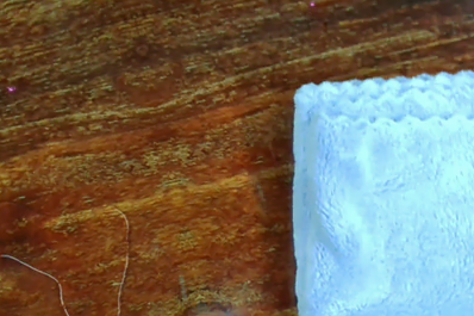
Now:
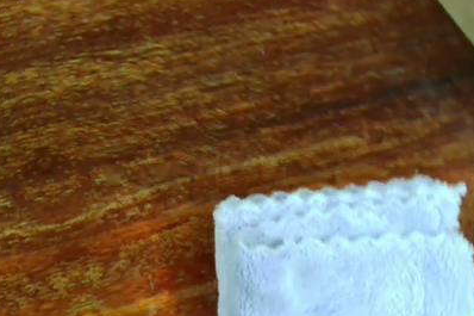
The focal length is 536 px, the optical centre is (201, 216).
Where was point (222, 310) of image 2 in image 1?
[296, 188]
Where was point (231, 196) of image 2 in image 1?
[310, 83]
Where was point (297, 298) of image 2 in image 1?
[369, 170]
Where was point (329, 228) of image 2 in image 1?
[401, 110]
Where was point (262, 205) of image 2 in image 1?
[340, 88]
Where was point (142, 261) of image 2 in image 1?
[225, 144]
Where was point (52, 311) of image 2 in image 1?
[145, 186]
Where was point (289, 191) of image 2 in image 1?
[364, 79]
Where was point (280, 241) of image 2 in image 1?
[357, 118]
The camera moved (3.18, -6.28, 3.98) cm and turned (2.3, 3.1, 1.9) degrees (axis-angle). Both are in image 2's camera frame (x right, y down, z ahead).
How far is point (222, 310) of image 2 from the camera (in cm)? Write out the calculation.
In image 1: (296, 188)
Lens distortion: small
With the camera's turn undone = (296, 188) rotated by (-2.3, -3.1, -1.9) degrees = (266, 207)
Parallax in y = 207 - 310 = -103 px
Pixels from centre = 207 - 216 = -9 px
Depth = (focal length · move down - pixels from centre · move ahead) / parallax = (536 · (-6.28) - (-9) · 3.98) / (-103) = (-3366.08 - (-35.82)) / (-103) = -3330.26 / (-103) = 32.3 cm
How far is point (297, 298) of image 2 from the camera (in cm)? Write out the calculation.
In image 1: (369, 170)
Lens distortion: small
With the camera's turn undone = (369, 170) rotated by (-2.3, -3.1, -1.9) degrees = (336, 187)
Parallax in y = 187 - 298 = -111 px
Pixels from centre = 187 - 216 = -29 px
Depth = (focal length · move down - pixels from centre · move ahead) / parallax = (536 · (-6.28) - (-29) · 3.98) / (-111) = (-3366.08 - (-115.42)) / (-111) = -3250.66 / (-111) = 29.3 cm
